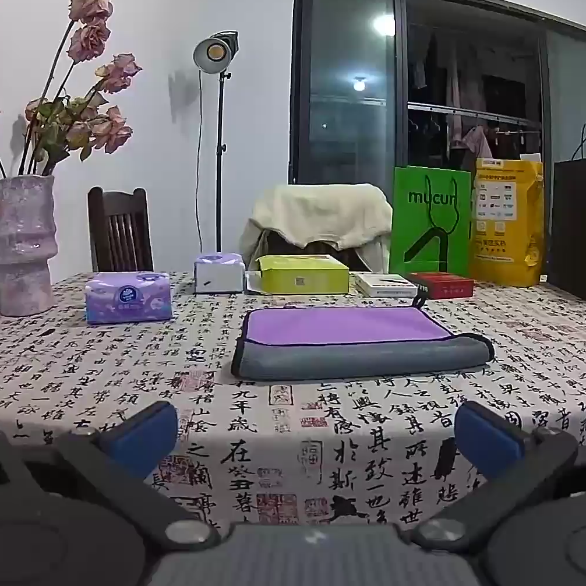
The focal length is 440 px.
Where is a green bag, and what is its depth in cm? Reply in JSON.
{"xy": [430, 230], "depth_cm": 99.8}
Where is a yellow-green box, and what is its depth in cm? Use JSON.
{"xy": [302, 273], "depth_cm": 85.8}
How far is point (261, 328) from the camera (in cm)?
62.1
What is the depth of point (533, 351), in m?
0.54
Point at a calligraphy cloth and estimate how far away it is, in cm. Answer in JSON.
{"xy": [86, 387], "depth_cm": 40.7}
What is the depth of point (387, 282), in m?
0.90
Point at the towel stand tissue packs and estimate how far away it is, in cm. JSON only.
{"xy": [127, 296], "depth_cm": 62.0}
